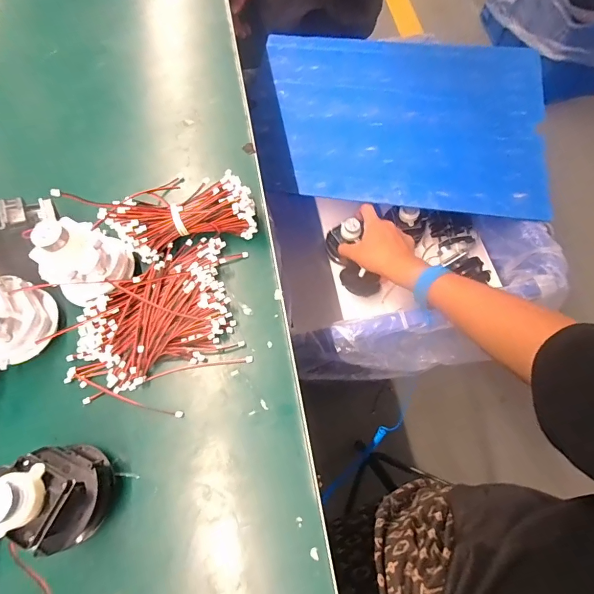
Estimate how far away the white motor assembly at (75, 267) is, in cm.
32.5
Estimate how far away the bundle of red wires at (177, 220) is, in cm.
36.3
